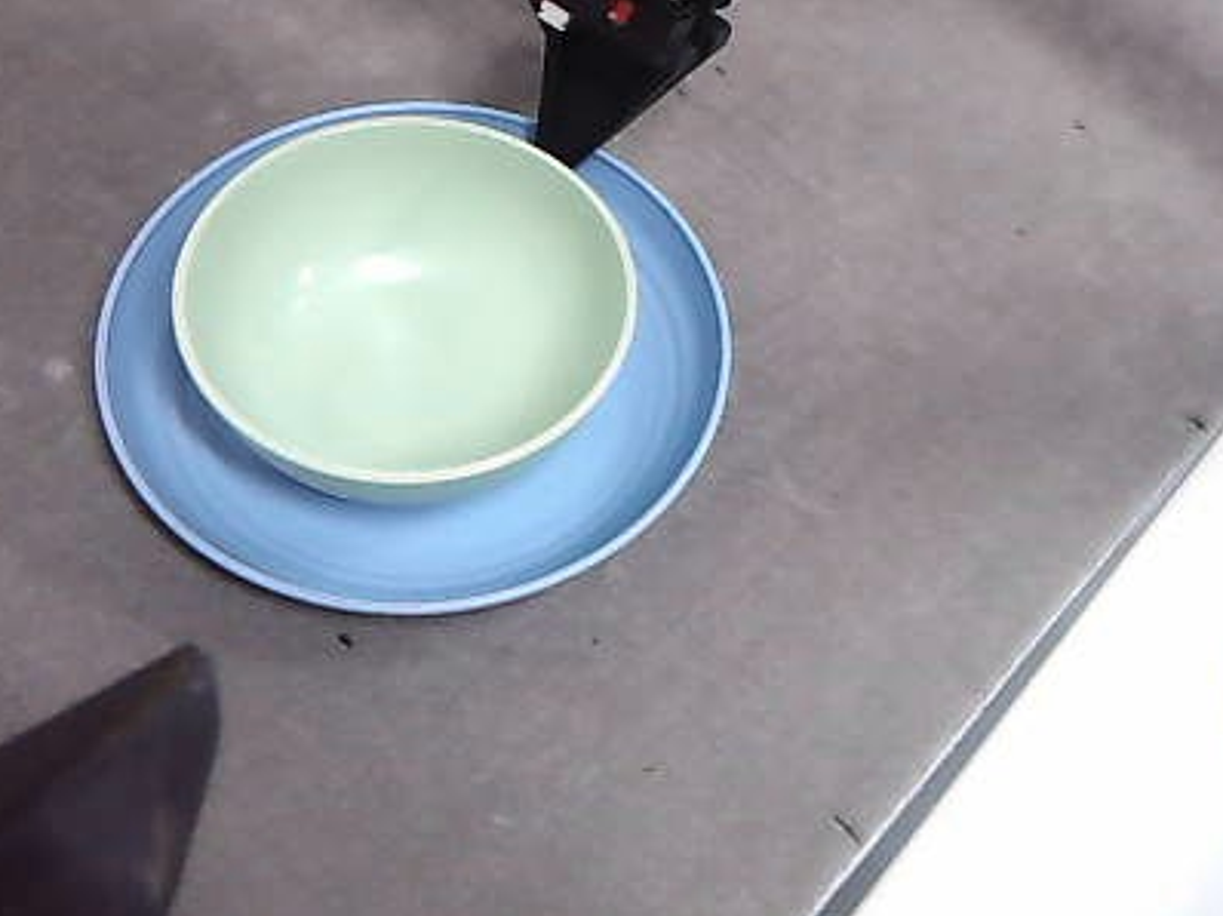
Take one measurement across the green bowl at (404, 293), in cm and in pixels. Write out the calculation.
True span: about 14.6 cm
Opposite edges: (190, 375), (619, 232)
Apparent span = sqrt((619 - 190)^2 + (375 - 232)^2) = 452 px
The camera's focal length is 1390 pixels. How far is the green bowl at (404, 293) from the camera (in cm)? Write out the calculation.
Distance = focal length * true span / apparent span = 1390 * 14.6 / 452 = 44.9 cm
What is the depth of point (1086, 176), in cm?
61.2
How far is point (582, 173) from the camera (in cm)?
53.6
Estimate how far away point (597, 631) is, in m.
0.44
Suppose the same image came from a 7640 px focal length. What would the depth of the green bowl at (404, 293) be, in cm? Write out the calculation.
Distance = focal length * true span / apparent span = 7640 * 14.6 / 452 = 246.8 cm
